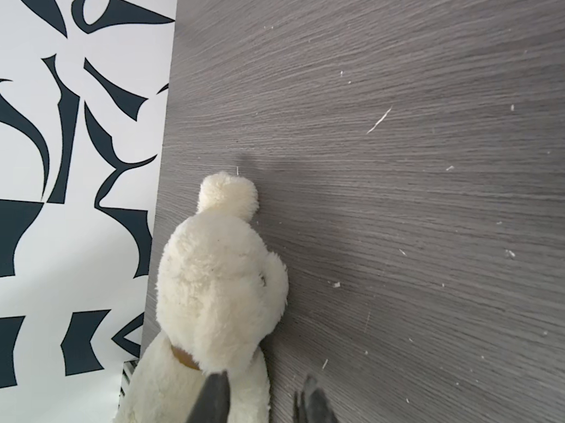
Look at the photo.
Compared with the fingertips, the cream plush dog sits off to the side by four centimetres left.
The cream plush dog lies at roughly twenty-five centimetres from the camera.
